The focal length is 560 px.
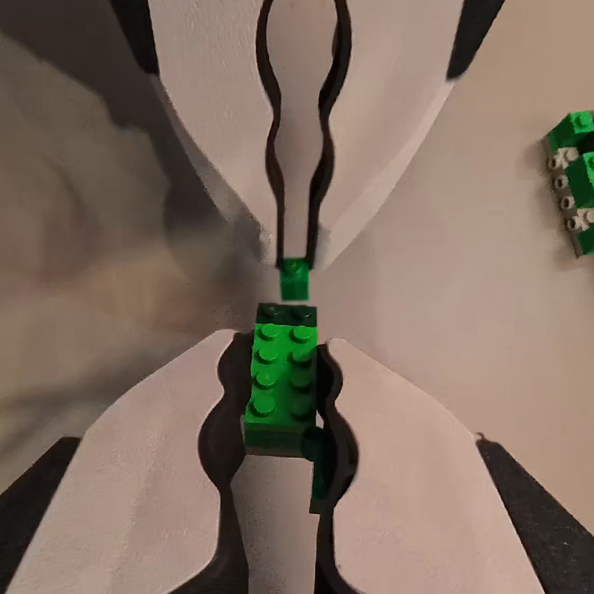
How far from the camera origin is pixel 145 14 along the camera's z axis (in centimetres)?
11.9

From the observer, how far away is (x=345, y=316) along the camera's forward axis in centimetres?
18.6

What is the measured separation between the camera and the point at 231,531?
7.3cm

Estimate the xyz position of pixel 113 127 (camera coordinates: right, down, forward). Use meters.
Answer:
(-0.060, -0.053, 0.192)

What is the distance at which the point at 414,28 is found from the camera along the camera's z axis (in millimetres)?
121

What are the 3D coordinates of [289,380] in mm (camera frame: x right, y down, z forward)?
(-2, 20, 129)

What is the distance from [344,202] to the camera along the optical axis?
0.459 ft

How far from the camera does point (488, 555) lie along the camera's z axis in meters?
0.070

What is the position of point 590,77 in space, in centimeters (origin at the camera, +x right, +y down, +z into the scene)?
(11.4, -8.3, 24.1)

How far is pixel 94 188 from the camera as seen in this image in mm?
184

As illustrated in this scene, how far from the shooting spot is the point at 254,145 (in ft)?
0.435

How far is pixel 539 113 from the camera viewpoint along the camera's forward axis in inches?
9.05
